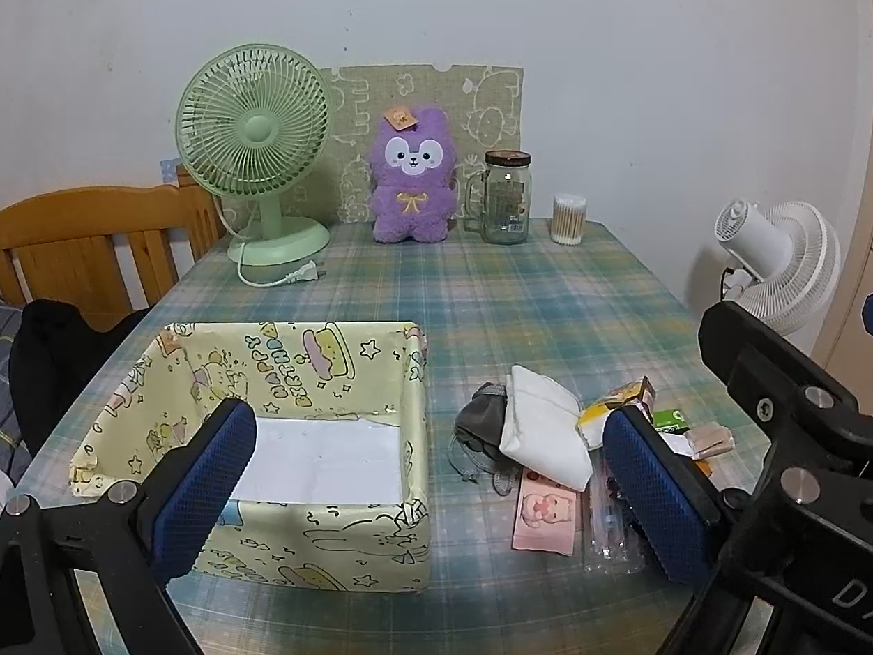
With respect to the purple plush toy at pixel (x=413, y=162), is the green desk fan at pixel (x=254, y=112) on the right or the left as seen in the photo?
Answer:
left
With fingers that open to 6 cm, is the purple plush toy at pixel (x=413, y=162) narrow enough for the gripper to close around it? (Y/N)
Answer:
N
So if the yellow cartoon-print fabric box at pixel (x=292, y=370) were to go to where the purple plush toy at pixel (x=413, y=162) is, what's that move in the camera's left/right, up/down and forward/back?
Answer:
right 7.7 cm, up 24.8 cm, forward 34.8 cm
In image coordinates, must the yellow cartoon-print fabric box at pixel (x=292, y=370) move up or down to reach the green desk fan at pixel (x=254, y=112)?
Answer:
up
